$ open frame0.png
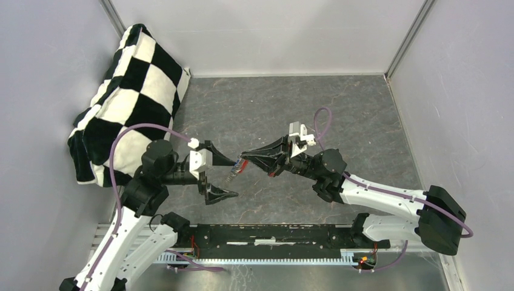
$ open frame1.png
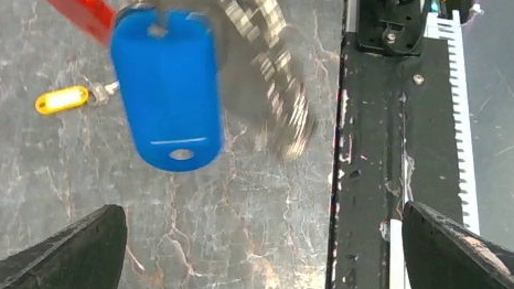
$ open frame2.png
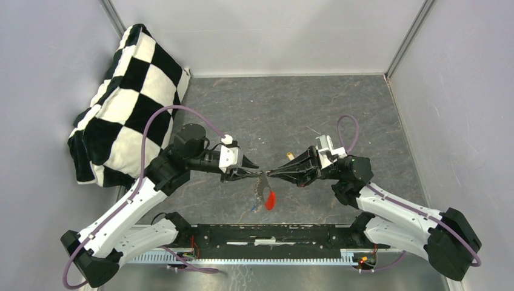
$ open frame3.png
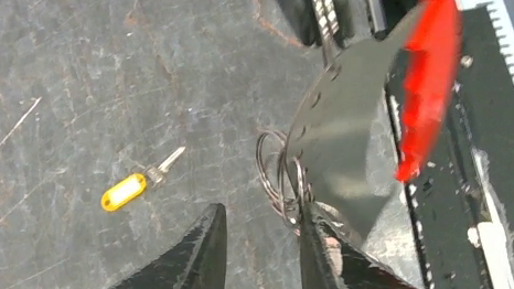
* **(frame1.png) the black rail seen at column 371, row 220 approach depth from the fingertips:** 13.8 cm
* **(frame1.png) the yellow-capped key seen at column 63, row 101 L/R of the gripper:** left
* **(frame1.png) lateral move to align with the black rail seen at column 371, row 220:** right 9.4 cm
